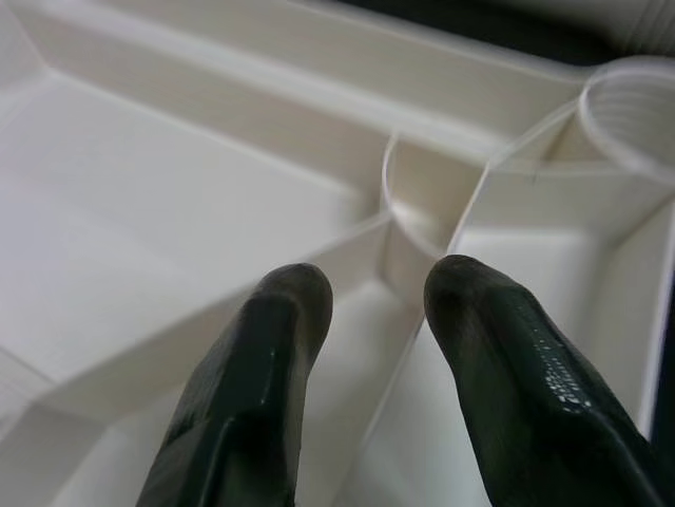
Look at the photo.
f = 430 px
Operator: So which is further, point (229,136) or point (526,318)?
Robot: point (229,136)
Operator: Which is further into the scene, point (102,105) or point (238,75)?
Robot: point (102,105)
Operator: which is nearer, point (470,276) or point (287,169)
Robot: point (470,276)
